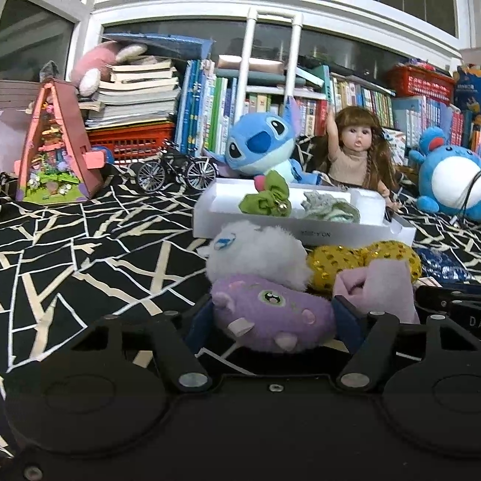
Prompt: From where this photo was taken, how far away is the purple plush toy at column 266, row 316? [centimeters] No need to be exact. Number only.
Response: 13

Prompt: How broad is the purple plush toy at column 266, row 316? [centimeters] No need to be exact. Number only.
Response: 4

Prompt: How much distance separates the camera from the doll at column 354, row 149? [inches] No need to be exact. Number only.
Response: 22

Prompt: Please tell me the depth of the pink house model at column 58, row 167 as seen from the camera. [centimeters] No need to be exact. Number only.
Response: 39

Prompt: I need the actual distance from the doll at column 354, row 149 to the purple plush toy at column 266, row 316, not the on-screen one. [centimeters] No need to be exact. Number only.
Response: 51

